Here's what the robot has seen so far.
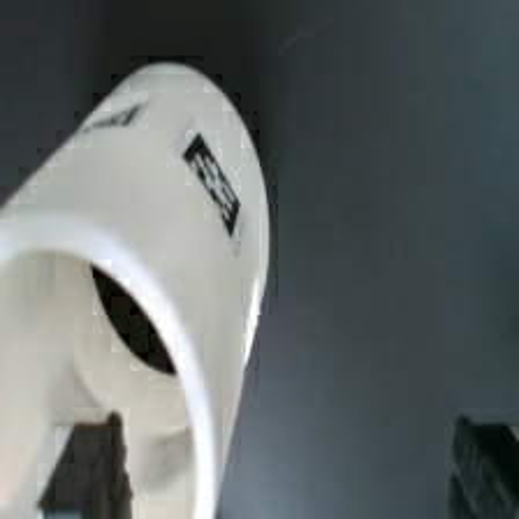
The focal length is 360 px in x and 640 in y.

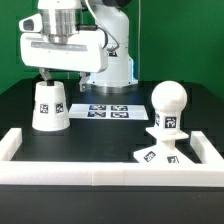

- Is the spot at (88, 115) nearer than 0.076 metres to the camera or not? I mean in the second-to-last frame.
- No
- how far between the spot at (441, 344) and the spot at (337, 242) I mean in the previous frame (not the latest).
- That's roughly 0.061 metres.
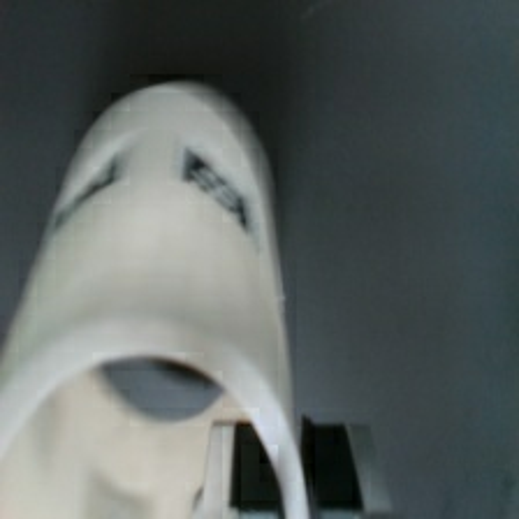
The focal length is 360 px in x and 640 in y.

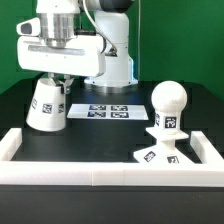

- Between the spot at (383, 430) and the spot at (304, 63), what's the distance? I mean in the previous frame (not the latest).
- approx 0.106 metres
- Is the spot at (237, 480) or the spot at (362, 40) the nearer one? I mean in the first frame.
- The spot at (362, 40), I think.
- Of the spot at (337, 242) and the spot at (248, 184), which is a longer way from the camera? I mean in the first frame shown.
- The spot at (337, 242), I'd say.
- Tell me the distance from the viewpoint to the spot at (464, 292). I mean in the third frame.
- Around 0.168 metres.
